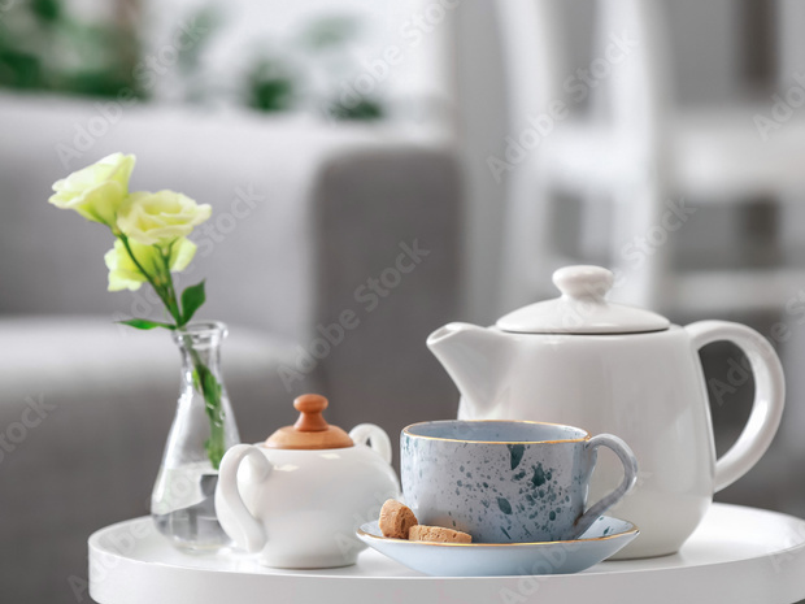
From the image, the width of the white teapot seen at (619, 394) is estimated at 0.19 metres.
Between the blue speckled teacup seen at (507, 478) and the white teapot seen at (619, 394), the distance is 0.11 metres.
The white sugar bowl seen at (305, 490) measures 0.10 metres across.
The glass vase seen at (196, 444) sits 1.48 metres from the camera.
